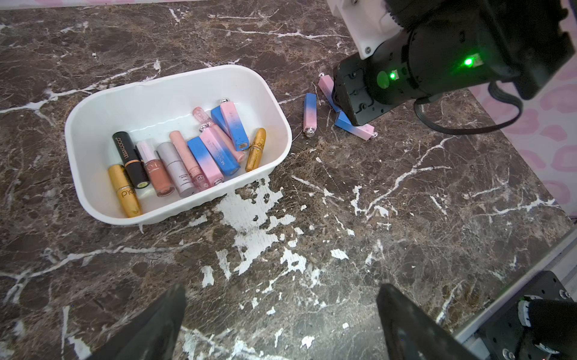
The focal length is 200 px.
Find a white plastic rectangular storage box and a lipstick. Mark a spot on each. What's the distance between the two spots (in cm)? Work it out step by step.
White plastic rectangular storage box: pixel (147, 109), depth: about 28.6 cm
Lipstick: pixel (125, 146), depth: about 27.0 cm
Offset in the image plane: about 5.5 cm
Depth offset = 28.6 - 27.0 = 1.6 cm
Straight-line distance = sqrt(offset in the image plane^2 + depth offset^2) = sqrt(5.5^2 + 1.6^2) = 5.7 cm
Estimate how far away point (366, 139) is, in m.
0.379
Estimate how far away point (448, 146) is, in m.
0.423
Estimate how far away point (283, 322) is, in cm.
25.4
